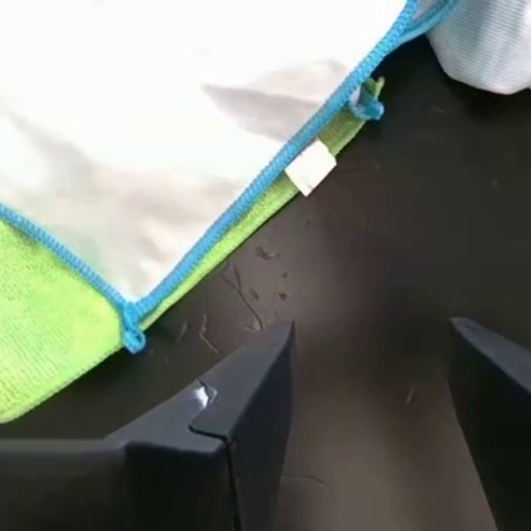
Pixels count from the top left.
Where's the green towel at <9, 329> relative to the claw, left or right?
left

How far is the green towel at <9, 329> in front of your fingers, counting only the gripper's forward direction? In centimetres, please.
7.4

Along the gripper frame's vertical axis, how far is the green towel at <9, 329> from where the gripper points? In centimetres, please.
3.6 down

